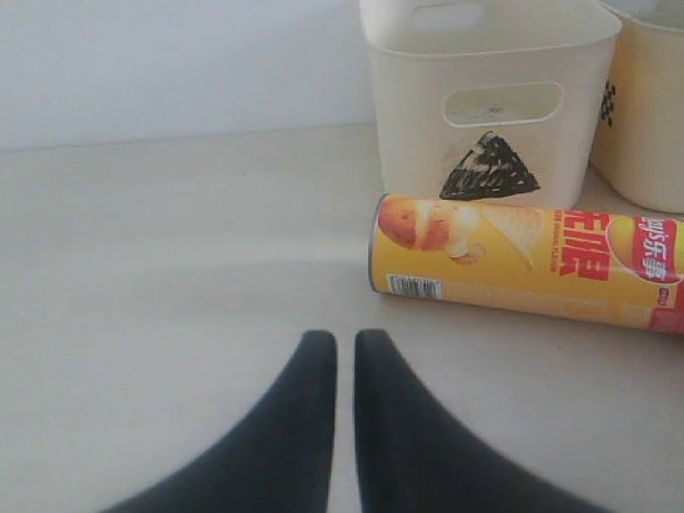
Determine whether point (166, 132) is positioned farther from the camera than point (653, 76). -> yes
Which one is more distant from the lens: point (84, 406) or point (682, 486)? -> point (84, 406)
Between point (45, 434) and point (597, 177), what's closest to the camera? -> point (45, 434)
What is the true 3D distance from point (166, 132) to point (653, 76) in inches? -> about 19.3 inches
the camera and point (176, 142) less than 60 inches apart? -> yes
What is the Euclidean distance between point (84, 406) and point (45, 434) in inches? -> about 1.0 inches
how far is point (682, 486) from point (597, 177) in real life
[inches] -> about 12.3 inches
